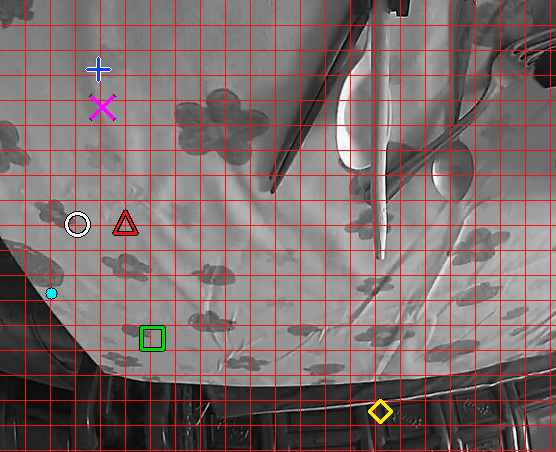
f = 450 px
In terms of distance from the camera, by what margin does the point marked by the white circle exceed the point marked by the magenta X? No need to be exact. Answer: Around 90 millimetres.
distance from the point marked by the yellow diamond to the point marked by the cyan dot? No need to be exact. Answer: Around 1028 millimetres.
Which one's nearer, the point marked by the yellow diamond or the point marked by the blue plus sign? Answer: The point marked by the blue plus sign.
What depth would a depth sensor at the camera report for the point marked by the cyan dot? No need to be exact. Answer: Around 438 millimetres.
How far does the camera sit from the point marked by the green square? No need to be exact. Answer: Around 506 millimetres.
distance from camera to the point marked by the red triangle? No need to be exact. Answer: Around 331 millimetres.
